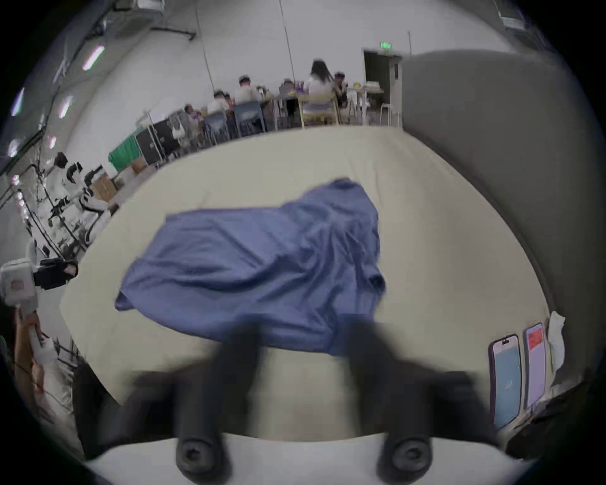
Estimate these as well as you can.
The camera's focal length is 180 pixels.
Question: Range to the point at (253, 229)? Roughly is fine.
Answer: The camera is 39 centimetres from the point at (253, 229).

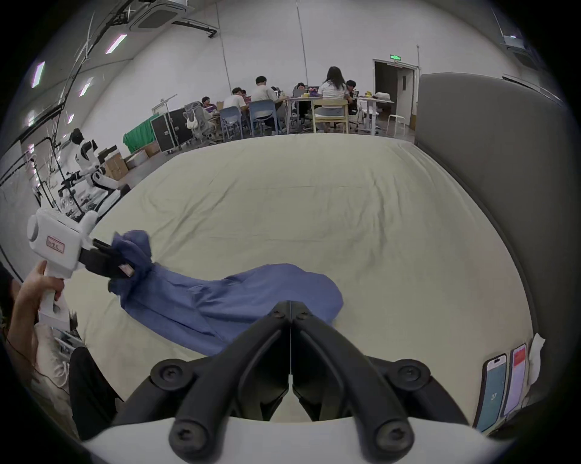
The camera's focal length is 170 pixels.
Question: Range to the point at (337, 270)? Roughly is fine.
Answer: The camera is 30 centimetres from the point at (337, 270).

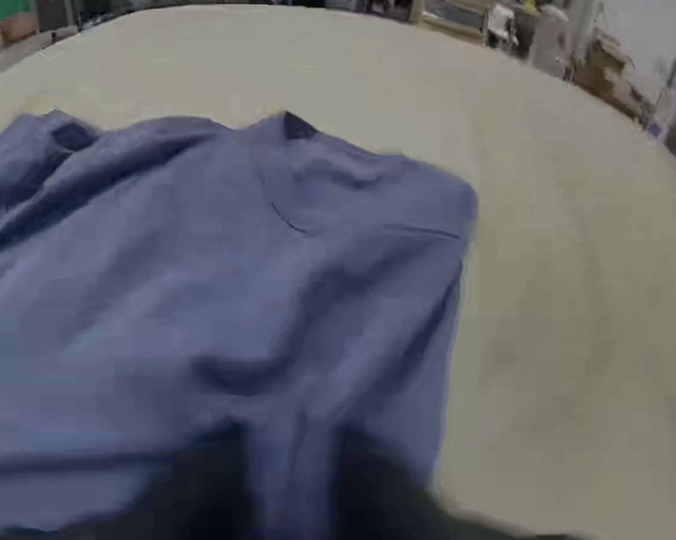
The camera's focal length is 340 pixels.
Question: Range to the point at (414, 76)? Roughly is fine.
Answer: The camera is 37 centimetres from the point at (414, 76).

